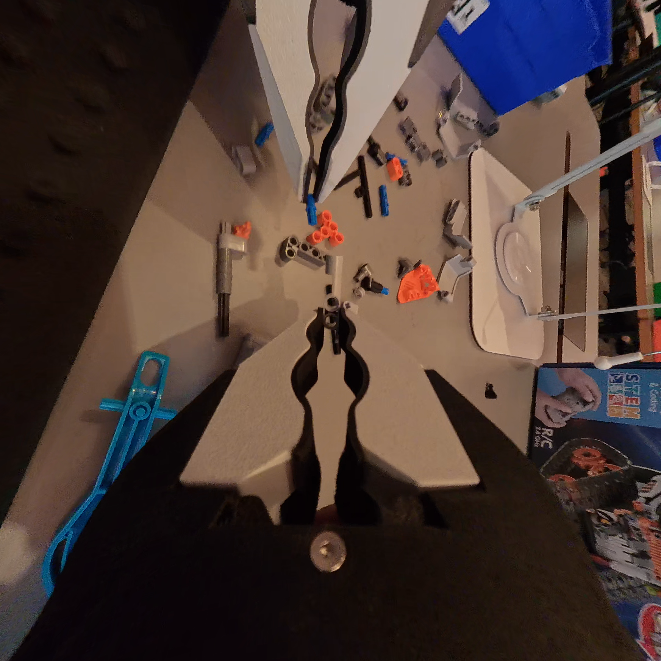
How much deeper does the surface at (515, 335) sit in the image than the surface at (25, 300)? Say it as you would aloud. two hundred forty-five millimetres
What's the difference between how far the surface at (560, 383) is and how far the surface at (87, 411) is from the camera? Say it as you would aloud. two hundred twenty-five millimetres
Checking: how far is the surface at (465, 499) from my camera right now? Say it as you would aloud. fifty-nine millimetres
